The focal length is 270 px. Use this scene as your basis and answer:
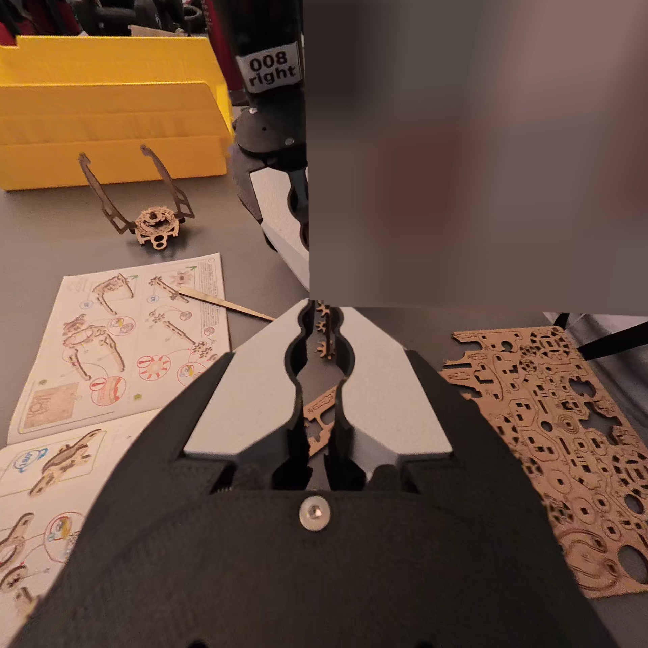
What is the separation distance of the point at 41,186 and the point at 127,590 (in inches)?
18.99

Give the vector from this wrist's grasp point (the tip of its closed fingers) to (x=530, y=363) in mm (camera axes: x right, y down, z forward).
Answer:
(169, 46, 69)

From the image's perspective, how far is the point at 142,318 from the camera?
23.3cm

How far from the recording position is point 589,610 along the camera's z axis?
42mm

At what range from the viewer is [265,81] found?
0.613 ft

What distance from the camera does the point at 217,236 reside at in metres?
0.301

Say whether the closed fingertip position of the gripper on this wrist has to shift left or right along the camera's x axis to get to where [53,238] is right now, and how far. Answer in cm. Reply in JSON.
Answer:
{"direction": "left", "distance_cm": 28.6}

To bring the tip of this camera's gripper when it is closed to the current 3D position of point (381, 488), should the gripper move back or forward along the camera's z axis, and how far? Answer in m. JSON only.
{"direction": "back", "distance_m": 0.096}

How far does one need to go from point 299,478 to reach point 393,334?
0.435 ft

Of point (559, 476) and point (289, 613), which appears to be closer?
point (289, 613)

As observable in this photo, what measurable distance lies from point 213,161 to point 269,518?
41.8 centimetres

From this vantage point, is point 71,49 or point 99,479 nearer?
point 99,479

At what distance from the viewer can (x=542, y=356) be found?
0.223m

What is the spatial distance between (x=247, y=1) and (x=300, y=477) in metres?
0.263

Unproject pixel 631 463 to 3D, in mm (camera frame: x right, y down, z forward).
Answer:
(205, 93, 181)

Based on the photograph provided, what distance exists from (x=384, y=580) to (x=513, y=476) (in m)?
0.037

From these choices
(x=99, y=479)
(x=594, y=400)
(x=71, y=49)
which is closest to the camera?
(x=99, y=479)

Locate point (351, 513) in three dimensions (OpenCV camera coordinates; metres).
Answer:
(0.005, 0.035, 0.050)

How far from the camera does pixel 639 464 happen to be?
0.585ft

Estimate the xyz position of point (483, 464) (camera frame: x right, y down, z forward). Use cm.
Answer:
(3.6, 3.2, 6.1)

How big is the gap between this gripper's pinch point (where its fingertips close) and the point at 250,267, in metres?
0.149

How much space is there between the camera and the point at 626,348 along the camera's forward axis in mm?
204

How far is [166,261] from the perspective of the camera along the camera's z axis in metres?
0.275

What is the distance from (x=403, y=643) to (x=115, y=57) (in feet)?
2.085

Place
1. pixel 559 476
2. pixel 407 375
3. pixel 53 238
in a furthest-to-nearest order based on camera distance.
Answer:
pixel 53 238
pixel 559 476
pixel 407 375

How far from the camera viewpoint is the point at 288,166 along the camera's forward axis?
0.199 meters

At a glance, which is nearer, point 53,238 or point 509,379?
point 509,379
